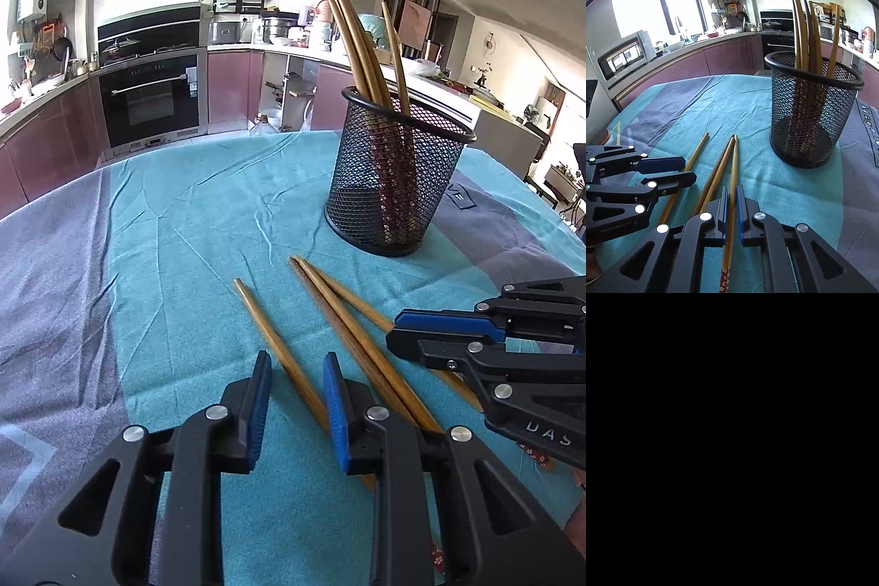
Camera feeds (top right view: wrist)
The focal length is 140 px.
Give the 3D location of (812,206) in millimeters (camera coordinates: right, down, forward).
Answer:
(74, 54, 104)

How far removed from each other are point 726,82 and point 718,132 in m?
0.157

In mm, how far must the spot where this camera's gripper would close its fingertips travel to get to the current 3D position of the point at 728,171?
27

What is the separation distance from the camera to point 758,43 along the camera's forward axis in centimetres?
173.1

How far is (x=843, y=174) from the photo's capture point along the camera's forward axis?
11.6 cm

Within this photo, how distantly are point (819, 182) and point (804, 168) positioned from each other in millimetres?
23

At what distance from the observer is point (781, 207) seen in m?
0.110

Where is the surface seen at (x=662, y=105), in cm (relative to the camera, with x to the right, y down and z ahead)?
(-16.5, -10.0, 28.7)

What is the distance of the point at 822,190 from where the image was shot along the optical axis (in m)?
0.111

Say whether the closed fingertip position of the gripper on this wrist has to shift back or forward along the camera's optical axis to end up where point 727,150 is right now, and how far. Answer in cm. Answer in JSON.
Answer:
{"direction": "forward", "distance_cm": 3.4}

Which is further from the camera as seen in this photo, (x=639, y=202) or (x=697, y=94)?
(x=697, y=94)

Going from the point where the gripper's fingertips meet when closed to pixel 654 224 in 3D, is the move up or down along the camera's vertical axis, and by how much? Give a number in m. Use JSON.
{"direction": "down", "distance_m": 0.037}

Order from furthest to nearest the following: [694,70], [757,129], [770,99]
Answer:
[694,70]
[770,99]
[757,129]

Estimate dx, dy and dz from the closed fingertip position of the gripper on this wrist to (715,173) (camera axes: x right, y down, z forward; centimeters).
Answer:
(-1.8, -1.6, 1.9)

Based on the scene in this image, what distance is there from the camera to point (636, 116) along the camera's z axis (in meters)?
0.288

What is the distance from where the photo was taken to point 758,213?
0.261ft

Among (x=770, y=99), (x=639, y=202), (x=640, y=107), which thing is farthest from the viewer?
(x=640, y=107)

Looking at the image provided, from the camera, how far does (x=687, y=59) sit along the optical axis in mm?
751

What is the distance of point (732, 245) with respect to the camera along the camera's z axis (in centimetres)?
9.4

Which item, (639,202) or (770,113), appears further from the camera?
(770,113)

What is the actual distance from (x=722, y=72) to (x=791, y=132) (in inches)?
50.84

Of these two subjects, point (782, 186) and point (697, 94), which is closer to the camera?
point (782, 186)

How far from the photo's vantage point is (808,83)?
0.242ft

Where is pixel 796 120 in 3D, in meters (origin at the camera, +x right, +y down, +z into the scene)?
(0.052, -0.022, 0.104)

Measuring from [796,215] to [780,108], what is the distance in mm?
96

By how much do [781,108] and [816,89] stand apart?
0.040m

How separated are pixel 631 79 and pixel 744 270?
0.757m
